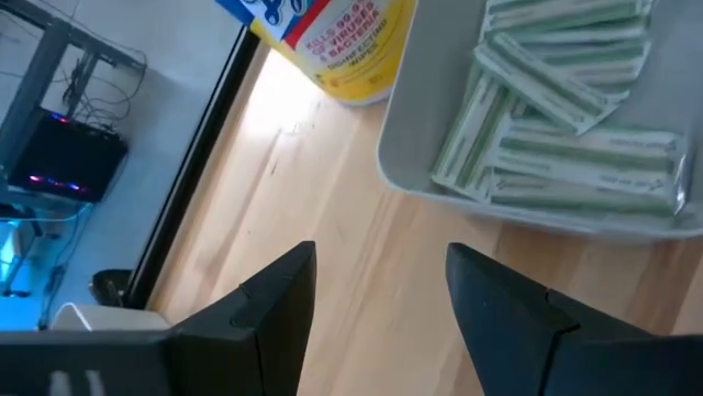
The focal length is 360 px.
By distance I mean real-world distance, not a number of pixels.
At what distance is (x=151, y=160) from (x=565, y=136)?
2498 millimetres

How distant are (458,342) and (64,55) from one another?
319.3 cm

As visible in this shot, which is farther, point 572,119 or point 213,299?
point 213,299

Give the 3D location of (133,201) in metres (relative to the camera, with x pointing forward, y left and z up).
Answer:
(2.240, 1.398, -0.009)

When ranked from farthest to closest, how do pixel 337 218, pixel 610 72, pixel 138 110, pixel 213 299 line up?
pixel 138 110, pixel 213 299, pixel 337 218, pixel 610 72

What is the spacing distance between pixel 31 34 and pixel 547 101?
3.37m

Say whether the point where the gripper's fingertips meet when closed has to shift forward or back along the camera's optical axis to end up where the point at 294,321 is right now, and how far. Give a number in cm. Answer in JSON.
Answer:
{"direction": "back", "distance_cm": 3.1}

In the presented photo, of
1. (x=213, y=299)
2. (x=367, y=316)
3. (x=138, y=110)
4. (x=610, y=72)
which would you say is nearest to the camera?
(x=610, y=72)

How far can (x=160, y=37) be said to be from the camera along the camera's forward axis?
2.58 metres

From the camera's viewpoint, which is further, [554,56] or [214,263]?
[214,263]

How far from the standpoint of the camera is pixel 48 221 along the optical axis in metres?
2.74

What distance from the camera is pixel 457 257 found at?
0.10 metres

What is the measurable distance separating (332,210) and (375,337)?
0.336 ft

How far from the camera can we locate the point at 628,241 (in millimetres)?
181

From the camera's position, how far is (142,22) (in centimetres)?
275.6

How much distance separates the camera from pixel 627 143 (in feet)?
0.59

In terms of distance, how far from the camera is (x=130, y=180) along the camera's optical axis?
2.33m

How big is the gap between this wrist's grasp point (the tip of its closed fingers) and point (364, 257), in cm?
15.5

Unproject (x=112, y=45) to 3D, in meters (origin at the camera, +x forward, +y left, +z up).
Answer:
(2.756, 1.890, 1.211)

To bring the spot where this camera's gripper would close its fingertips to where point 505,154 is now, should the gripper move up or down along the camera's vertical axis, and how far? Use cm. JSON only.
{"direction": "up", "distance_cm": 4.7}

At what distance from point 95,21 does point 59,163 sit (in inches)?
65.89

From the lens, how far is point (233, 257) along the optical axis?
0.34m

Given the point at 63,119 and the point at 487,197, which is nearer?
the point at 487,197

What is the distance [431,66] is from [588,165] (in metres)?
0.10

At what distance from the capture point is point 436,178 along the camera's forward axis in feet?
0.73

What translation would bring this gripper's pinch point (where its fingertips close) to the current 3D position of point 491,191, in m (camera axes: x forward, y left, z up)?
(0.105, -0.073, 0.024)

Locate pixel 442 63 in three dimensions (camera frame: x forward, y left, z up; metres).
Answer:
(0.214, -0.053, 0.083)
